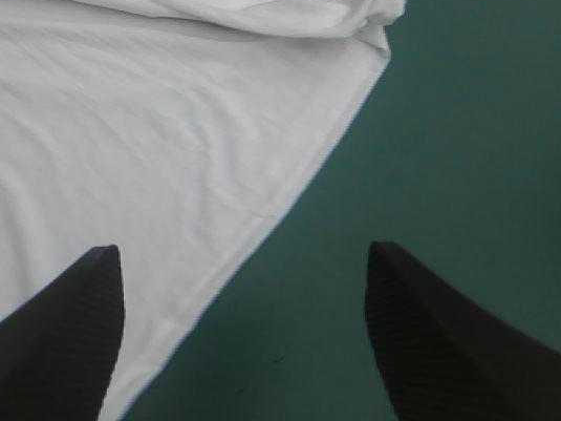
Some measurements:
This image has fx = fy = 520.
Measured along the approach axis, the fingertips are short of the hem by 279 mm.
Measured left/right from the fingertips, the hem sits 65 mm to the right.
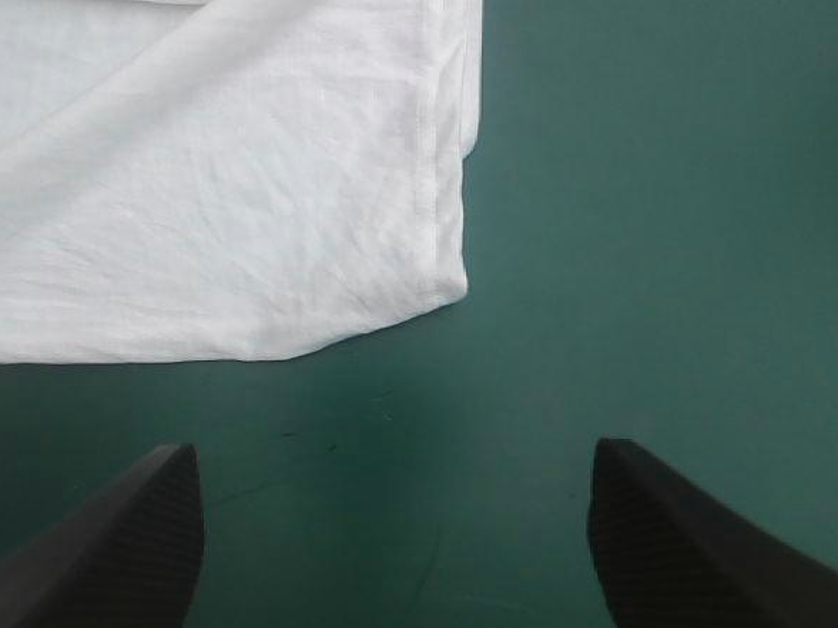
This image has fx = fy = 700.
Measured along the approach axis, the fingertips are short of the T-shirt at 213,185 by 194 mm.
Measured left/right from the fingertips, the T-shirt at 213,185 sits 73 mm to the left.
